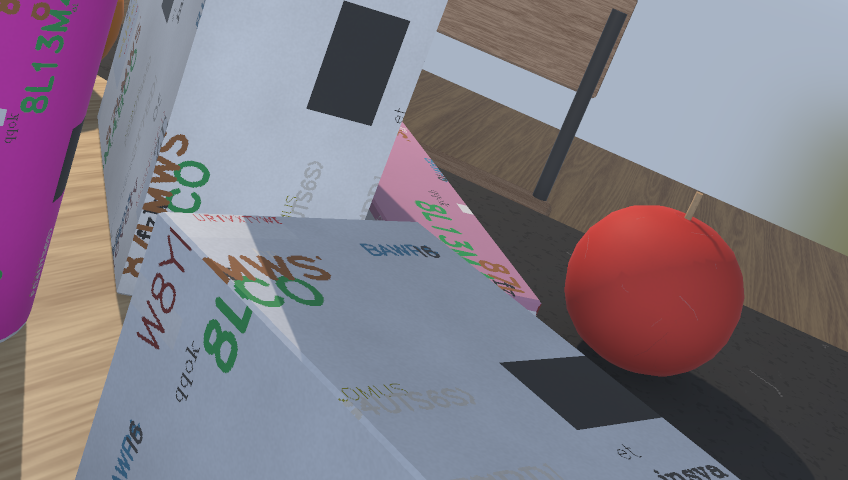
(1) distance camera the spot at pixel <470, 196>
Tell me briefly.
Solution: I'd estimate 55.5cm.
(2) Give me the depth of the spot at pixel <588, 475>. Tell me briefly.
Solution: I'd estimate 20.0cm.
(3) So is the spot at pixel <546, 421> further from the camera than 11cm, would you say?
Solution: Yes.
